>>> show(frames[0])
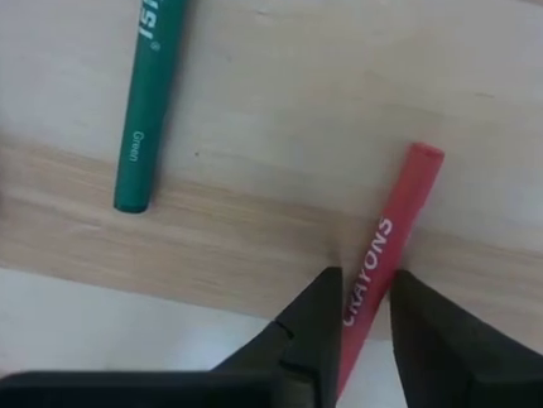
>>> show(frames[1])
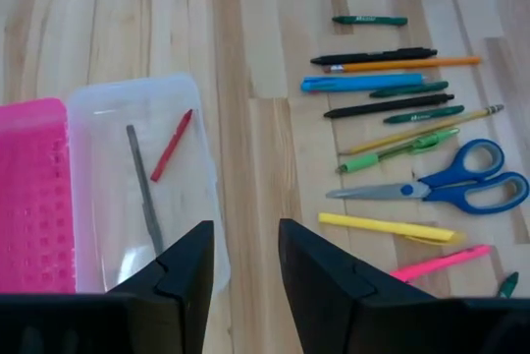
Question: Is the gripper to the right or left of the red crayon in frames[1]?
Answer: Right.

